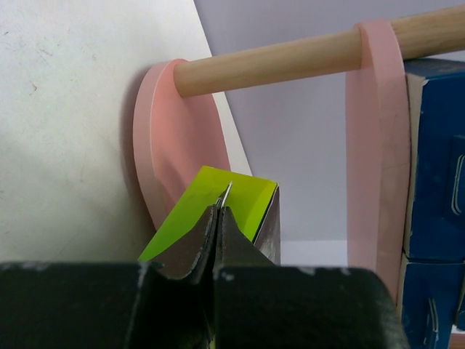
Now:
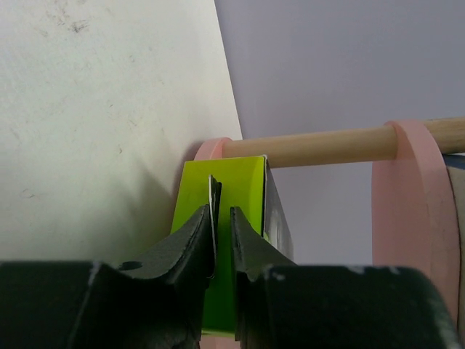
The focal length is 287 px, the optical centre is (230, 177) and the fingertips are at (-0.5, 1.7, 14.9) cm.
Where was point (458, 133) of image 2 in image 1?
[431, 32]
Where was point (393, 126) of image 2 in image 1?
[359, 29]
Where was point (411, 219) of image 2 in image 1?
[371, 134]
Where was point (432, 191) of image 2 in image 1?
[387, 104]
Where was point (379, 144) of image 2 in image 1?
[343, 52]
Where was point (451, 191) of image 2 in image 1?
[407, 102]
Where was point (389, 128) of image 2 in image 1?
[356, 32]
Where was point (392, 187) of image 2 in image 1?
[359, 99]
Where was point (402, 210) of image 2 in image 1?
[365, 124]
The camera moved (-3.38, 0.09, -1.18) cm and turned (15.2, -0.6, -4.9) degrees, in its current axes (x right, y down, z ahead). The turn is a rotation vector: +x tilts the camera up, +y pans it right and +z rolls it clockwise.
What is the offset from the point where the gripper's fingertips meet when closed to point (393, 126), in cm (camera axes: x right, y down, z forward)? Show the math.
In image 1: (359, 29)
Lens distortion: small
With the camera's turn undone = (359, 29) rotated by (-15.2, 0.6, 4.9) degrees = (359, 125)
Parallax in x = 359 - 393 = -34 px
Pixels from centre = 359 - 230 = 129 px
Depth = (focal length * move right - pixels from centre * move ahead) / parallax = (287 * (-3.38) - 129 * (-1.18)) / (-34) = (-970.06 - (-152.22)) / (-34) = -817.84 / (-34) = 24.1 cm
Right of the camera: about 13.8 cm
Down from the camera: about -4.4 cm
Offset = (right, down, depth) - fingertips = (13.8, -4.4, 24.1) - (-0.5, 1.7, 14.9) = (14.3, -6.1, 9.2) cm
Between the fingers? no
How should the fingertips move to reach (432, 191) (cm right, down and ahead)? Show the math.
In image 1: (387, 104)
Lens distortion: small
With the camera's turn undone = (387, 104) rotated by (-15.2, 0.6, 4.9) degrees = (389, 195)
Parallax in x = 389 - 432 = -43 px
Pixels from centre = 389 - 230 = 159 px
Depth = (focal length * move right - pixels from centre * move ahead) / parallax = (287 * (-3.38) - 159 * (-1.18)) / (-43) = (-970.06 - (-187.62)) / (-43) = -782.44 / (-43) = 18.2 cm
Right of the camera: about 13.0 cm
Down from the camera: about 0.9 cm
Offset = (right, down, depth) - fingertips = (13.0, 0.9, 18.2) - (-0.5, 1.7, 14.9) = (13.5, -0.8, 3.3) cm
Between the fingers? no
